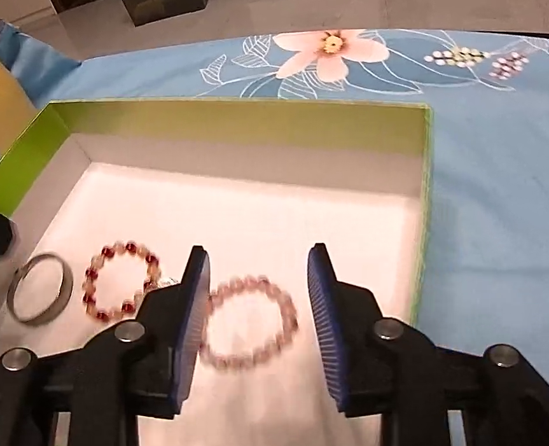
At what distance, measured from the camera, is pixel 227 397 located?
0.619 ft

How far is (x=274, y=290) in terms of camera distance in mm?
218

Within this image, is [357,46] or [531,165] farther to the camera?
[357,46]

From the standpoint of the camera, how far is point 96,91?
397 mm

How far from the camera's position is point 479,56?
11.64 inches

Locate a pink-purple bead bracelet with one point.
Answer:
(249, 320)

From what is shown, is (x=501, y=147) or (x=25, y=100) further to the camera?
(x=25, y=100)

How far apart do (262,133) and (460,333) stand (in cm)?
15.7

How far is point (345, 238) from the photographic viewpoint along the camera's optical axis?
22.8 centimetres

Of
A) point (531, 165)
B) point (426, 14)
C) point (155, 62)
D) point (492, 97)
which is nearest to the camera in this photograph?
point (531, 165)

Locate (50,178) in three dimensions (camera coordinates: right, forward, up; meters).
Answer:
(-0.182, 0.281, 0.030)

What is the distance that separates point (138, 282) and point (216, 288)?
54mm

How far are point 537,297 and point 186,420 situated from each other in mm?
196

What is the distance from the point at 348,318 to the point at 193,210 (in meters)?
0.192

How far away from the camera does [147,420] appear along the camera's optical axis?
188 mm

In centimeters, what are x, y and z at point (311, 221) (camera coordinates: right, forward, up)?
(2.3, 24.0, 0.1)

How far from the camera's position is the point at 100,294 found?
23.9 centimetres

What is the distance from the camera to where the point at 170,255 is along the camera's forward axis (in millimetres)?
248
